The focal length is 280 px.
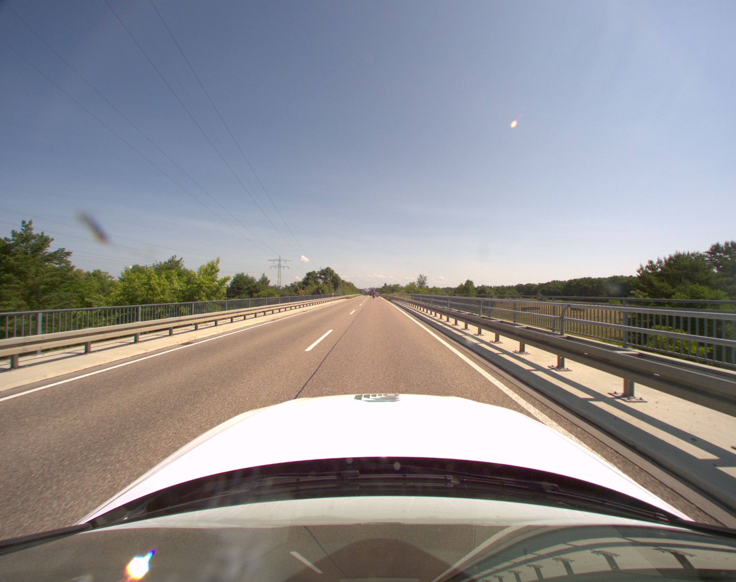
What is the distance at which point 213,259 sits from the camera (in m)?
19.9

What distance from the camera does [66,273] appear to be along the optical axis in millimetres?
26714

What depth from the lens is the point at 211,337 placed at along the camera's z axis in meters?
9.51

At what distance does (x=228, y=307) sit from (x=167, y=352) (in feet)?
25.7

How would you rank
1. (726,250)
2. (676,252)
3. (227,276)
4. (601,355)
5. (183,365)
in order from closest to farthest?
1. (601,355)
2. (183,365)
3. (227,276)
4. (676,252)
5. (726,250)

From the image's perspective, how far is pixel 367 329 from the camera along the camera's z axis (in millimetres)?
10941

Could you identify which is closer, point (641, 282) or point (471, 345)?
point (471, 345)

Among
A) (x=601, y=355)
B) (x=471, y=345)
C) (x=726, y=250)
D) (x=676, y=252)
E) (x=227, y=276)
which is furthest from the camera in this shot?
(x=726, y=250)

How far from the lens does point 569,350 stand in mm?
4283

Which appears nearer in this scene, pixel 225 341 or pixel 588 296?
pixel 588 296

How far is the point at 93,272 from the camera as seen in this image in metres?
79.9

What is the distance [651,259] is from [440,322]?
4304 cm

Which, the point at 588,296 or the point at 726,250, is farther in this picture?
the point at 726,250

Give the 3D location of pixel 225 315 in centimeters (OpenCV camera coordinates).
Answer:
(-654, 114, 1223)

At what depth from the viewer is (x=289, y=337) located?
9225 millimetres

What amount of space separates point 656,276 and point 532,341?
4415cm

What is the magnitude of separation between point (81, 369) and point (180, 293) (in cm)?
1685

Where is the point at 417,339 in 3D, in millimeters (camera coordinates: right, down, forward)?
(1381, 1529, 8574)

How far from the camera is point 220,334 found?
1016cm

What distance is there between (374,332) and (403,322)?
328cm

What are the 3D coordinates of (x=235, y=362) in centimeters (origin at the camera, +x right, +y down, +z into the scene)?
(-307, 159, 612)

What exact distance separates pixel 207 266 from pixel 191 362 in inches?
574

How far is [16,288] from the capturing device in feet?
81.0
